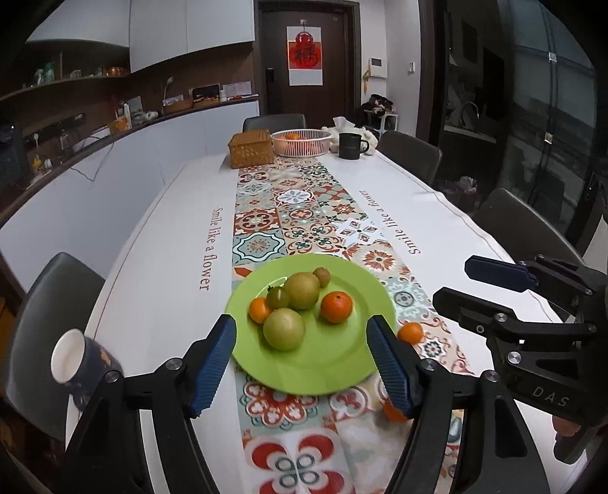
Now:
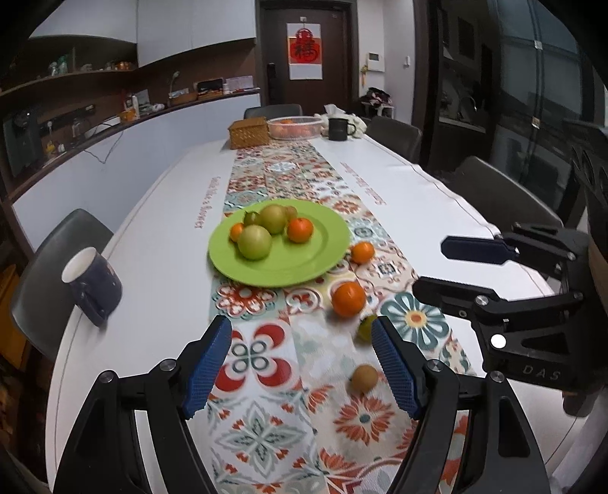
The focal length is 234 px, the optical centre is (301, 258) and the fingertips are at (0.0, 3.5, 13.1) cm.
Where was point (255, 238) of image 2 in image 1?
[286, 329]
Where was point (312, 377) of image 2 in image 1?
[366, 484]
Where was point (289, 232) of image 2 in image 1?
[323, 309]
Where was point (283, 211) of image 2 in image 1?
[314, 282]
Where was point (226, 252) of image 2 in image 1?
[248, 340]
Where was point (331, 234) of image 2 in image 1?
[371, 307]
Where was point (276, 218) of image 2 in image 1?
[307, 292]
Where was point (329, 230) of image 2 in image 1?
[368, 302]
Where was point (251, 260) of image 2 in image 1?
[281, 351]
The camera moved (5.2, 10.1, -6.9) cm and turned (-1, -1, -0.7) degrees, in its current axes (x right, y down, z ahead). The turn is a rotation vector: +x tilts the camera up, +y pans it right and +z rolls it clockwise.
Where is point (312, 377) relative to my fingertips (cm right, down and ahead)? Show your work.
In image 1: (366, 484)
Lens distortion: too large to triangulate
Depth by eye ≈ 21.2 cm
Right of the camera ≈ 1.1 cm
Down from the camera ≈ 11.8 cm
From the fingertips = (right, down, depth) − fingertips = (1.1, 11.8, 21.2) − (0.0, 3.5, 13.1) = (1.1, 8.3, 8.1) cm
Is that point where the fingertips would close? no
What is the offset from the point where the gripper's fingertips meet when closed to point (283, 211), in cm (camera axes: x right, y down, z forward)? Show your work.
In image 1: (314, 282)
Lens distortion: small
Corrected for the turn = (314, 282) rotated by (1, 1, 0.7) degrees = (318, 278)
Parallax in y = 278 − 211 = 67 px
Pixels from centre = 278 − 258 = 20 px
Depth = (focal length × move down − pixels from centre × move ahead) / parallax = (234 × 10.1 − 20 × (-6.9)) / 67 = (2363.4 − (-138)) / 67 = 2501.4 / 67 = 37.3 cm
Right of the camera ≈ -2.9 cm
Down from the camera ≈ -7.7 cm
From the fingertips = (right, down, depth) − fingertips = (-2.9, -7.7, 37.3) − (0.0, 3.5, 13.1) = (-2.9, -11.2, 24.2) cm
Is that point where the fingertips would close? no
